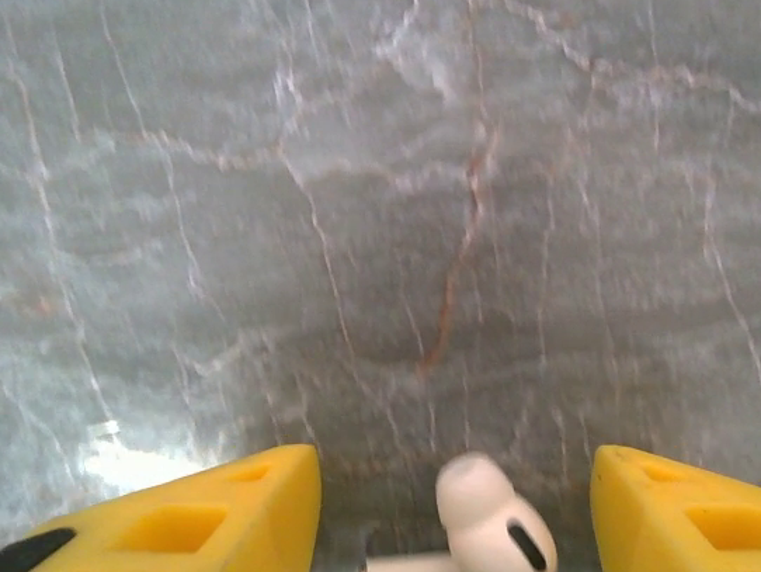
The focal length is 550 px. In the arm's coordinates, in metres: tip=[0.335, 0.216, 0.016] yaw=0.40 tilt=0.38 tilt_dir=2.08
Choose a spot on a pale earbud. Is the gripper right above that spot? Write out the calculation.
Pale earbud: pixel (485, 543)
Spot straight below the gripper: (457, 470)
Error right in the picture ≈ 0.005 m
Error up in the picture ≈ -0.006 m
Picture right, in the arm's axes = (cos(yaw), sin(yaw)) = (cos(0.40), sin(0.40)) = (0.921, 0.389)
Picture up, in the arm's axes = (-sin(yaw), cos(yaw)) = (-0.389, 0.921)
Move = error right × picture right + error up × picture up = 0.005 × (0.921, 0.389) + (-0.006) × (-0.389, 0.921) = (0.007, -0.004) m
Goal = tip + move = (0.335, 0.216) + (0.007, -0.004) = (0.342, 0.212) m
Length of the move = √(0.007² + (-0.004)²) = 0.008 m
Lined up (within 0.02 m)? 0.008 < 0.02, so yes
